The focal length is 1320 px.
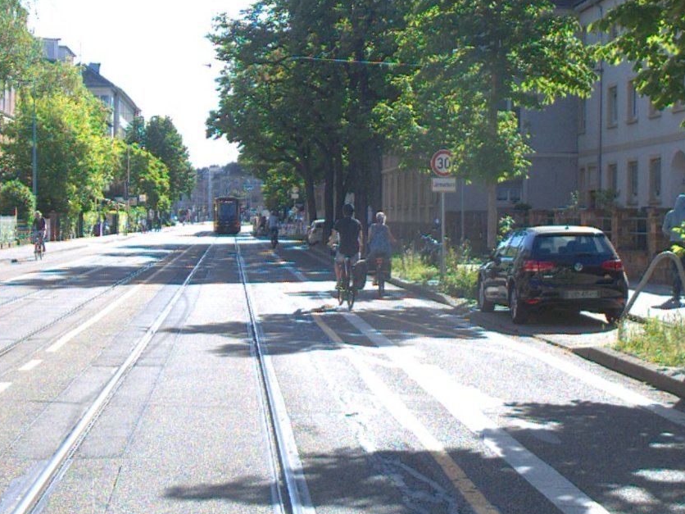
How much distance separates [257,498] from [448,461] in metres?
1.58

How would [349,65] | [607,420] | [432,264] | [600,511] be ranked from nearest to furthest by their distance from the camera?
[600,511] < [607,420] < [432,264] < [349,65]

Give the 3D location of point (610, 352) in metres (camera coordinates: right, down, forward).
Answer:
(2.98, 1.01, 15.05)

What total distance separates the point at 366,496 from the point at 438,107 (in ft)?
85.7

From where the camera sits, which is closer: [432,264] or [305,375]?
[305,375]

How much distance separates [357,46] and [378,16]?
1722 mm

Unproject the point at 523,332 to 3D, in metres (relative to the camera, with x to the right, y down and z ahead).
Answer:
(2.45, 0.98, 18.21)

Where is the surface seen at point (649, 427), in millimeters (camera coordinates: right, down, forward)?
(2212, 1174, 9754)

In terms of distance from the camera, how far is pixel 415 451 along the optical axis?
858cm

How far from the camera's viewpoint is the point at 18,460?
318 inches

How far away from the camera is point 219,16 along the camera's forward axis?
50069mm

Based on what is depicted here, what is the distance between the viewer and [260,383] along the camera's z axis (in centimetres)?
1212

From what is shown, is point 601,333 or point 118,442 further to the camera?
point 601,333

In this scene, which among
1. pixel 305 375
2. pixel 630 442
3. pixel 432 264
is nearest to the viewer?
pixel 630 442

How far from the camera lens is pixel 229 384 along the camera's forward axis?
1174 cm

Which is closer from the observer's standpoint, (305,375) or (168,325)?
(305,375)

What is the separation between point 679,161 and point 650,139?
8.36 ft

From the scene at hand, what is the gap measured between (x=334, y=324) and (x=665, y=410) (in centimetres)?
820

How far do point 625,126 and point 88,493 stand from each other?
47.4 m

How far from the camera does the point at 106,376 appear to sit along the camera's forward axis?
12.3 metres

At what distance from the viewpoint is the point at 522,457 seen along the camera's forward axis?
854cm

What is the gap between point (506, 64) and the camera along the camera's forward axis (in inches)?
1070

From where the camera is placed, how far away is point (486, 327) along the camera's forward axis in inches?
747
